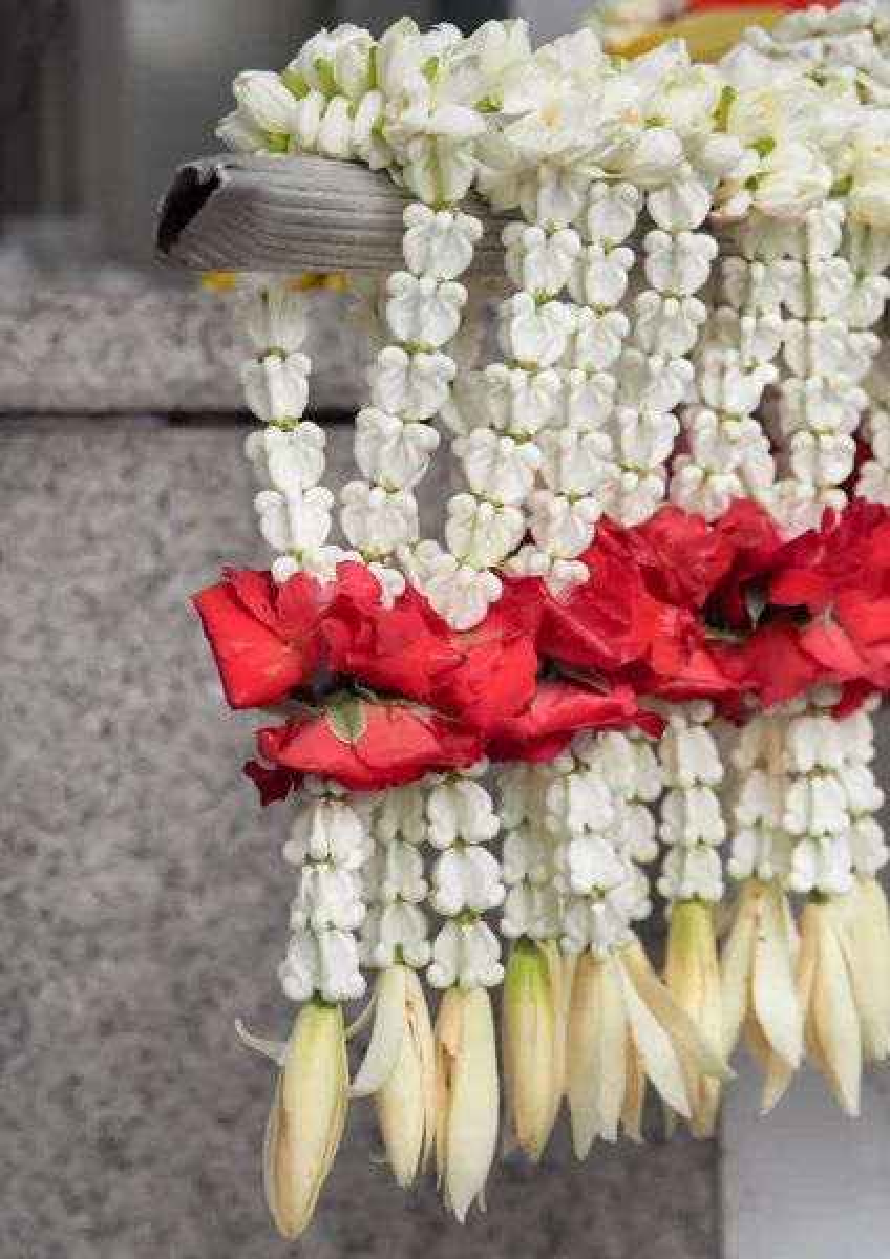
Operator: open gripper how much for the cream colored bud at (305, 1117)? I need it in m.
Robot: 0.013 m
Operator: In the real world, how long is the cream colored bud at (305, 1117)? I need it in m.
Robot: 0.045 m
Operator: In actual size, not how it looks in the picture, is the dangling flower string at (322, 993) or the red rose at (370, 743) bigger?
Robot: the dangling flower string
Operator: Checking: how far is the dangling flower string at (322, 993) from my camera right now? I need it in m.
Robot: 0.469 m
